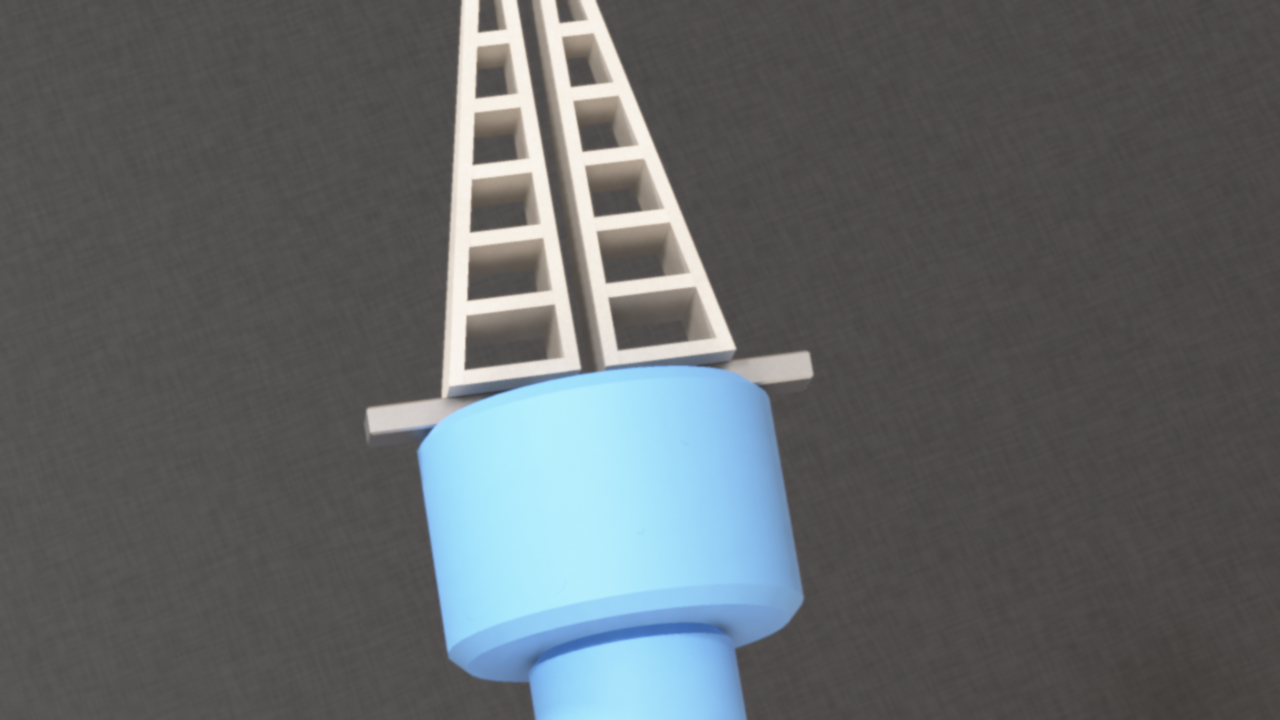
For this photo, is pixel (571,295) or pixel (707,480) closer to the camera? pixel (707,480)
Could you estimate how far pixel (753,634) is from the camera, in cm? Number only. 88.1
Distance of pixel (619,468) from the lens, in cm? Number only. 83.9
